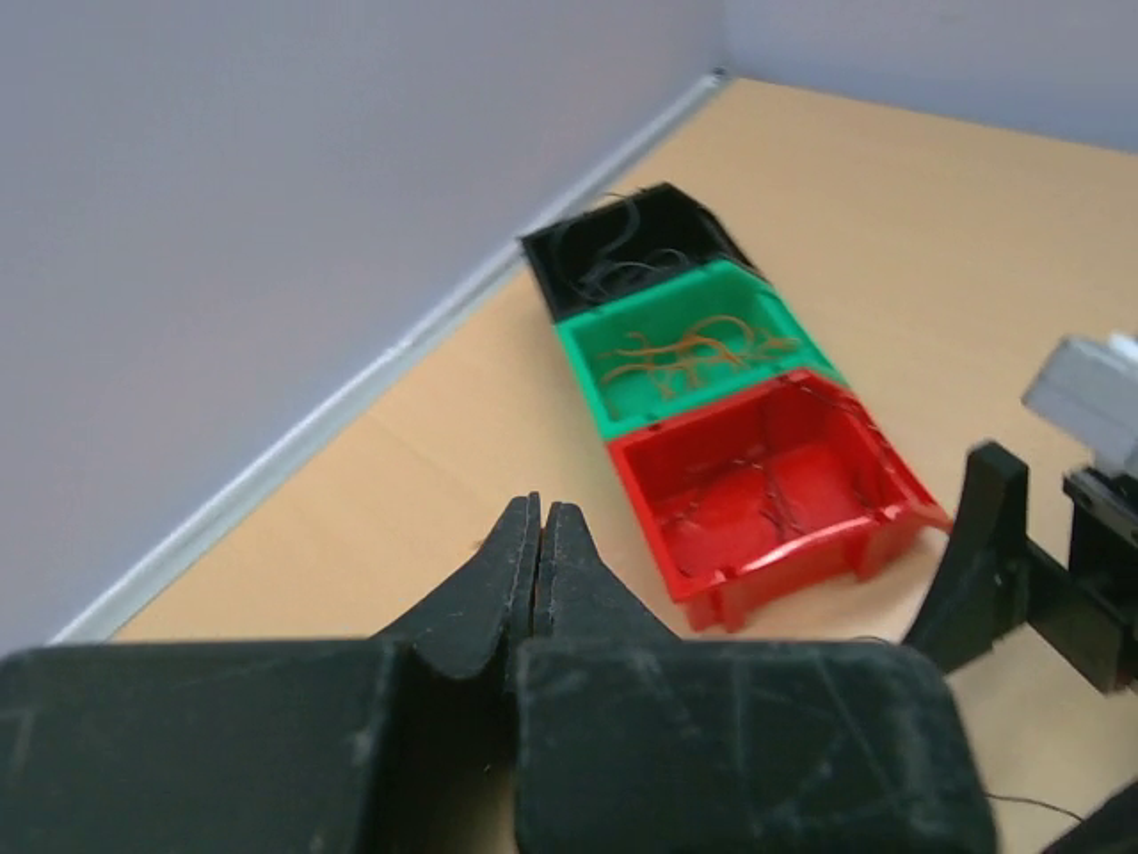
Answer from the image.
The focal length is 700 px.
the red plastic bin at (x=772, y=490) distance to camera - 49 centimeters.
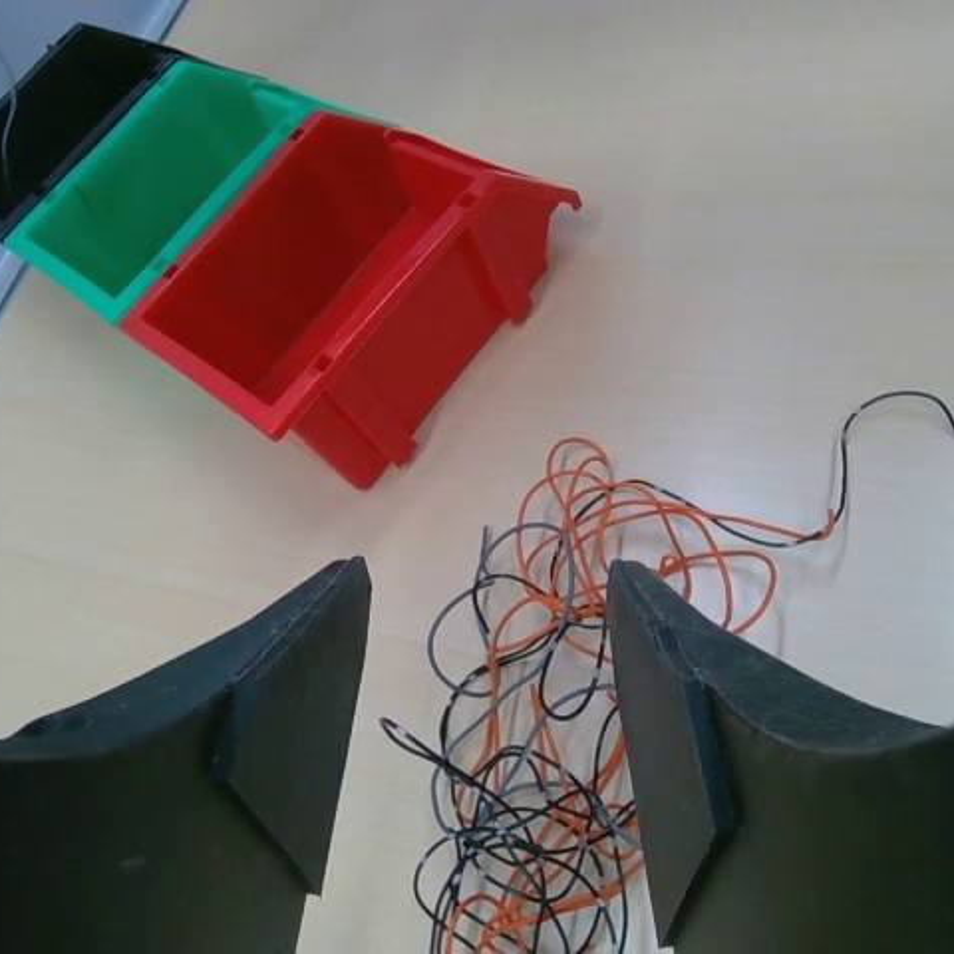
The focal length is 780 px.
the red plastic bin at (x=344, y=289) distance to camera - 43 centimeters.
